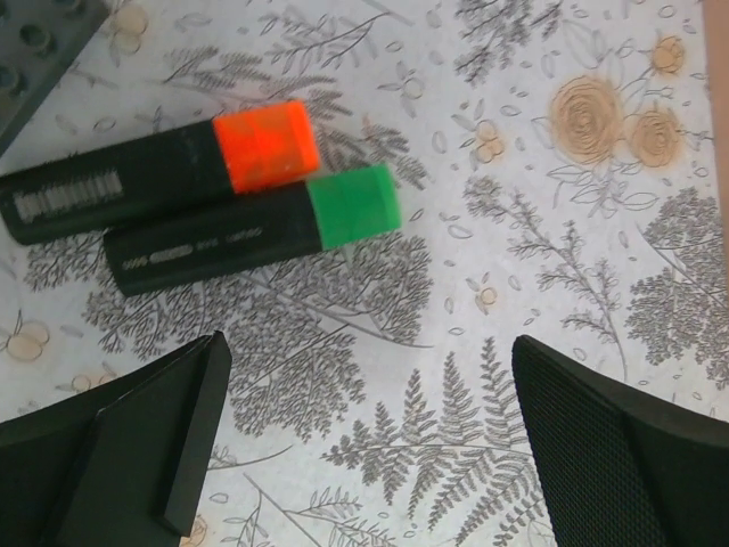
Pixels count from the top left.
Longest visible extent of the marker @ [206, 162]?
A: 10.4 cm B: 3.4 cm C: 18.2 cm D: 6.0 cm
A

Before the grasp: does the marker @ [206, 162] fit within a 4 cm grip aperture?
A: Yes B: No
A

